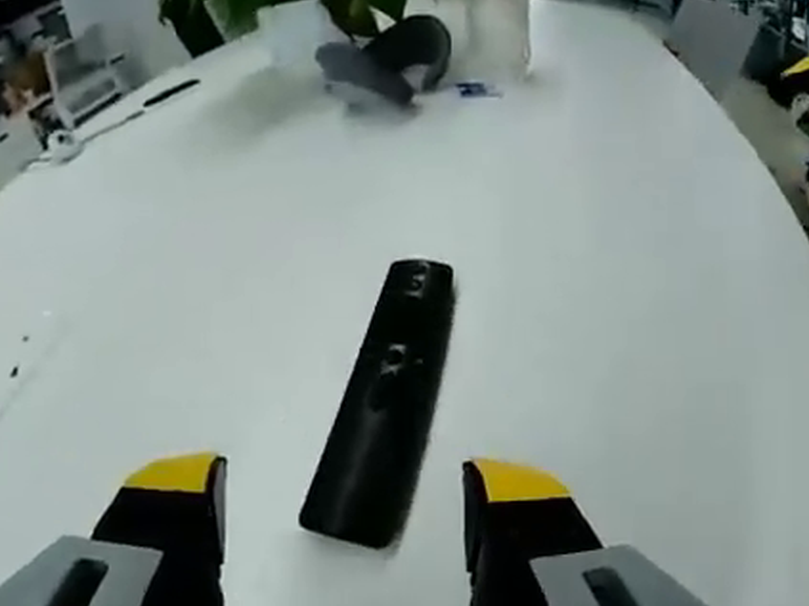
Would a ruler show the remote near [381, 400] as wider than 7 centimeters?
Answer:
nope
